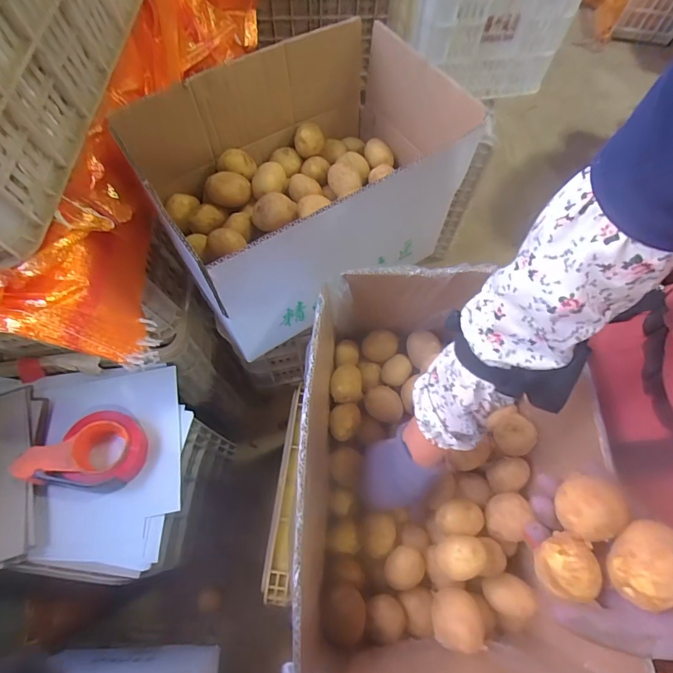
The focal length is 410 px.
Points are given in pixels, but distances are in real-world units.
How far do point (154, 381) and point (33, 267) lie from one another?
32.1 centimetres

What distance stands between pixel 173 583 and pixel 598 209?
1196mm

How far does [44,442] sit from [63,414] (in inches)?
1.95

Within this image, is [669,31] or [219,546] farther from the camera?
[669,31]

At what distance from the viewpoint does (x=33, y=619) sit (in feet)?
2.906

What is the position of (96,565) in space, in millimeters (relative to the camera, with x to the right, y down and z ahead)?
(-367, 349, 627)

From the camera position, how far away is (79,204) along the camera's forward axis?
0.474 m

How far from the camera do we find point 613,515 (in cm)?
30.8

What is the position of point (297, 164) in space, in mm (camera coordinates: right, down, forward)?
(-64, -286, 679)

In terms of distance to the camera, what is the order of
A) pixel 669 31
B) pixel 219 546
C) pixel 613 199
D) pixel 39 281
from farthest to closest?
pixel 669 31
pixel 219 546
pixel 39 281
pixel 613 199

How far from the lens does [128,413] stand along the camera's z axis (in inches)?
27.88

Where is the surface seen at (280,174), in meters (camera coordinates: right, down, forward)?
(-0.084, -0.245, 0.618)

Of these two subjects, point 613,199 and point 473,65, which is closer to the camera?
point 613,199

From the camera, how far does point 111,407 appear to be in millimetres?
711

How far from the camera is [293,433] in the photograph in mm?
706

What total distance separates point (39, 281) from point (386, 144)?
1.809 feet

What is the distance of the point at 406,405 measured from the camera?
58.3cm

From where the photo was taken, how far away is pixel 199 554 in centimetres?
107.8

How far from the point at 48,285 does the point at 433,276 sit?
0.430 metres

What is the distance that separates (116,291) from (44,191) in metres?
0.132

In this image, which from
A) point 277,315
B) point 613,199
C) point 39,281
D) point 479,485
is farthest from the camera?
point 277,315

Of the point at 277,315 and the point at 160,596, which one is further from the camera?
the point at 160,596

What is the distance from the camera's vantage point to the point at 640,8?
1.973 meters
